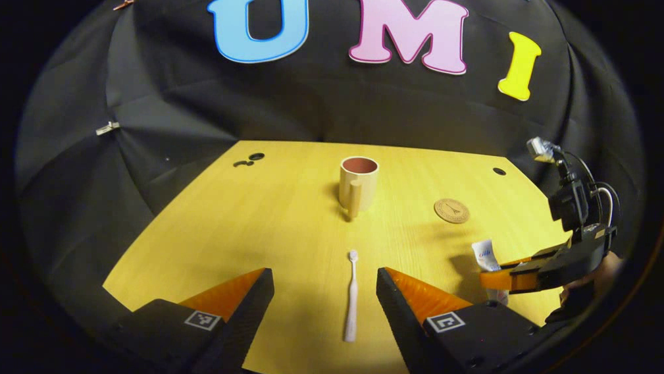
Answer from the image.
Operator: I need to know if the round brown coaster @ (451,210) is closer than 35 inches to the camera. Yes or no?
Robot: yes
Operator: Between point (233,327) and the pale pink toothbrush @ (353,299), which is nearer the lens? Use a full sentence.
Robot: Of the two, the pale pink toothbrush @ (353,299) and point (233,327), the one nearest the camera is point (233,327).
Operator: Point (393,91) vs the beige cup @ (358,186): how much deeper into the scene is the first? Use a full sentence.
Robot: Relative to the beige cup @ (358,186), point (393,91) is further back by 7.8 inches.
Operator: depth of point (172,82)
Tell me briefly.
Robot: The depth of point (172,82) is 19.4 inches.
